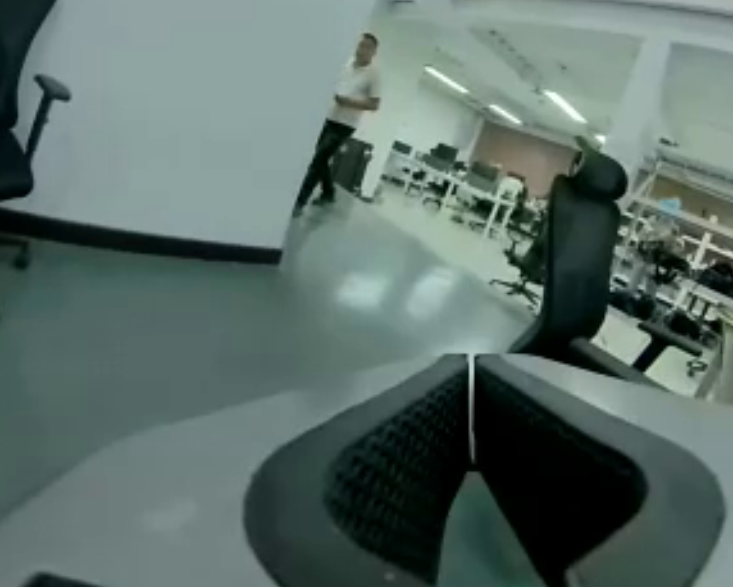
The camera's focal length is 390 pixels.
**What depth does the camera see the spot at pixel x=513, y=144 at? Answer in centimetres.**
518.4 cm

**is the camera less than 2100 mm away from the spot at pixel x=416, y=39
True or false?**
False

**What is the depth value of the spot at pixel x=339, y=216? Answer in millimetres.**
3778 mm

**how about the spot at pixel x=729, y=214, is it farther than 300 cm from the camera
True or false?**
True

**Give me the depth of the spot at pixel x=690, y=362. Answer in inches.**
133.7 in

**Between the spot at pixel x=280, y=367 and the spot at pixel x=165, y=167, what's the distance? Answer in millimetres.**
975 mm

